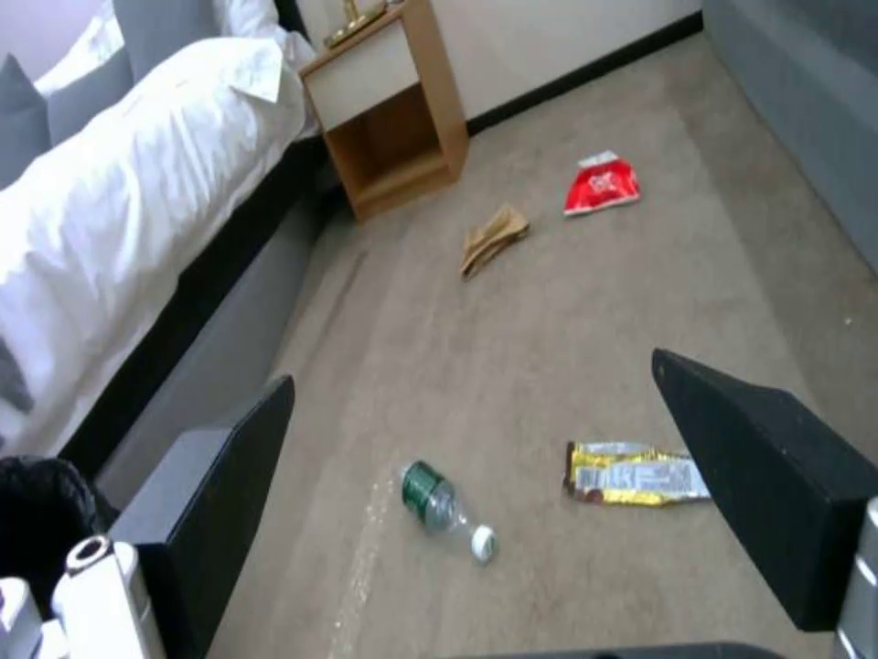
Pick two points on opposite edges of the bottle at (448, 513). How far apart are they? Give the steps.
Real size ≈ 5.8 cm
Endpoints: (429, 531), (460, 503)
Apparent size = √((460 - 429)² + (531 - 503)²) = 42 px
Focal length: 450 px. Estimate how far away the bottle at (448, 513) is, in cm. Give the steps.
Distance = focal length × real size / apparent size = 450 × 5.8 / 42 = 62.1 cm
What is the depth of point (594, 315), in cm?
81.3
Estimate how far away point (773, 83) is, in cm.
78.7
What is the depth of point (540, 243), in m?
1.045
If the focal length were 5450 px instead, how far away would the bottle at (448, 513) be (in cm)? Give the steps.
Distance = focal length × real size / apparent size = 5450 × 5.8 / 42 = 752.6 cm
